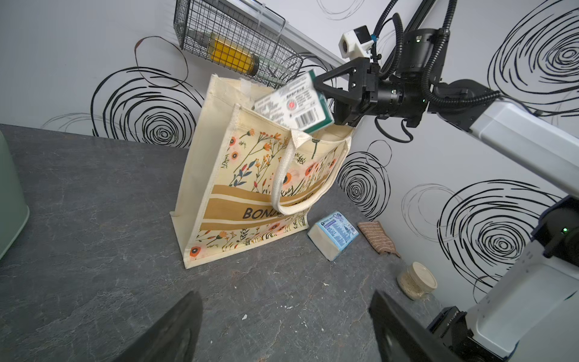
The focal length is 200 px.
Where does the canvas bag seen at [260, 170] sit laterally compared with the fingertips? 44 mm to the left.
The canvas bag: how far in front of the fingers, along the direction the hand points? 240 mm.
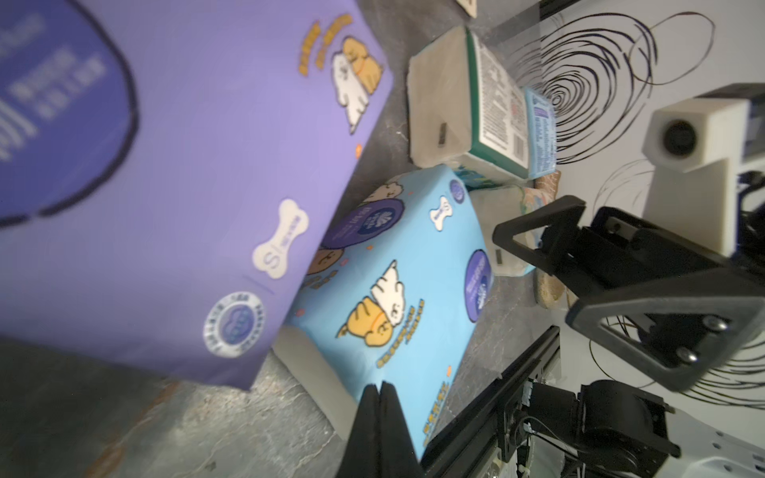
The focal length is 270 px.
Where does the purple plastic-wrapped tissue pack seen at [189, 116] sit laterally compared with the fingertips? 45 mm to the left.
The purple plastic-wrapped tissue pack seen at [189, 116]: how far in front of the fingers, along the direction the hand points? 6 mm.
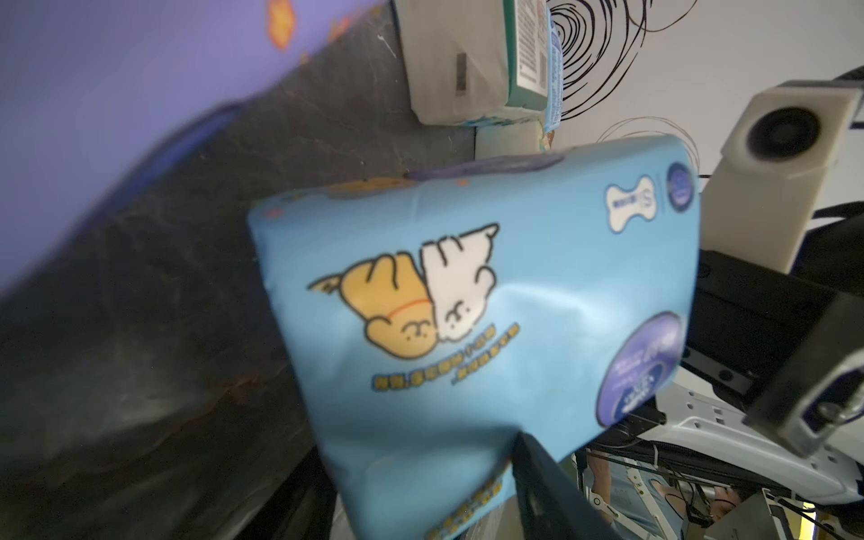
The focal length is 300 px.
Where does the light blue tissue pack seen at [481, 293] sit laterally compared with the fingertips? 11 mm to the right.
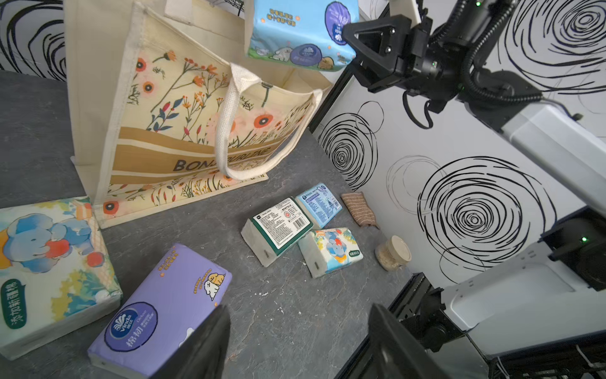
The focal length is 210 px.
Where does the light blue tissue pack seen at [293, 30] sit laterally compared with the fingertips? 8 mm to the left.
